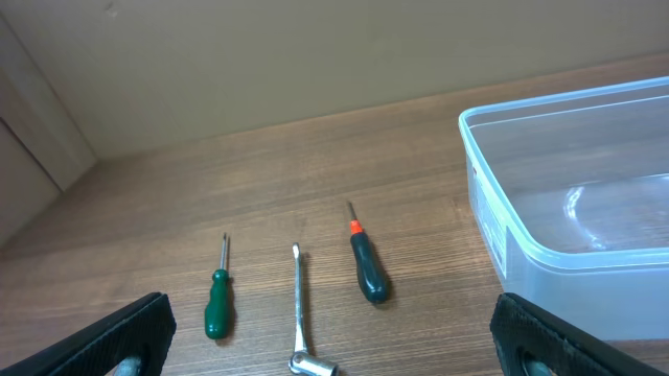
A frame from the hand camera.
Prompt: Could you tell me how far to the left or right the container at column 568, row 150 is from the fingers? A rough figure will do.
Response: 0.22 meters to the right.

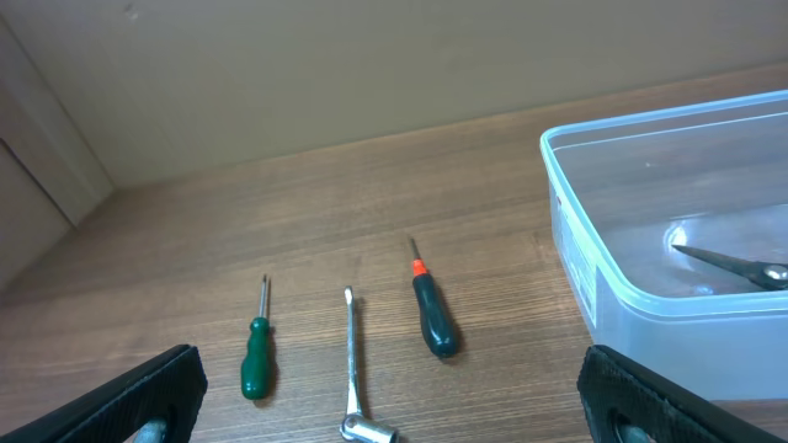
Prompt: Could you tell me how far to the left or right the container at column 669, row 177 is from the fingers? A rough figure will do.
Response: 0.22 meters to the right.

